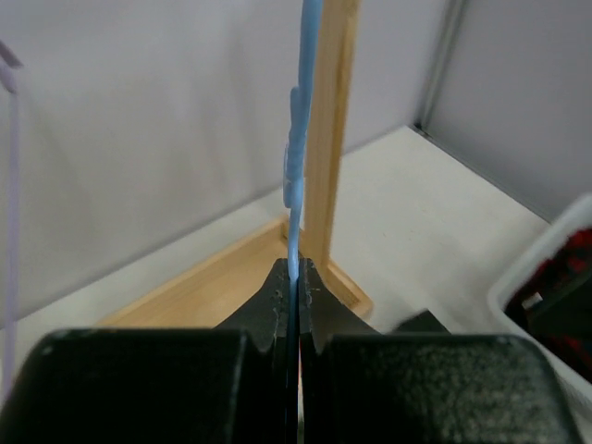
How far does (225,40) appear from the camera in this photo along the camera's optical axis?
19.83 inches

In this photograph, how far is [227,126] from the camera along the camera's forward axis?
1.977 ft

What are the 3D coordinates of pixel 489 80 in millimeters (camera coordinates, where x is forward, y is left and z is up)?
(748, -410, 293)

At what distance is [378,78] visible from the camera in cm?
74.9

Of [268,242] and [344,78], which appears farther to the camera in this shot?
[268,242]

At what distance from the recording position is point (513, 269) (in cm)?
52.8

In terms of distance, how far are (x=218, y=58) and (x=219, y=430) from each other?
0.56 m

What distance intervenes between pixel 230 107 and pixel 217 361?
592 millimetres

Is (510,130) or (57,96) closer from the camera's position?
(57,96)

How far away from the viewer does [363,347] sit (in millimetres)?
32

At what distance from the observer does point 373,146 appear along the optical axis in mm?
868

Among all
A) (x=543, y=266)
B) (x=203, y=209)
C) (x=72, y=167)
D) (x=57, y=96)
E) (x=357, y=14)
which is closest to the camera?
(x=357, y=14)

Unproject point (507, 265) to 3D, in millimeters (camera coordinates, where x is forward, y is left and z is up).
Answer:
(650, -389, -85)

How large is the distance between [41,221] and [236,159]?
32.1cm

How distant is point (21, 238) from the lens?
1.699 ft

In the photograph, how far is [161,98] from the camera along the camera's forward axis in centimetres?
50.4

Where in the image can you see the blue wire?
[302, 140]

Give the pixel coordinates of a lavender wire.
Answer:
(11, 176)

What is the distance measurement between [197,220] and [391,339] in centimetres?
70.8
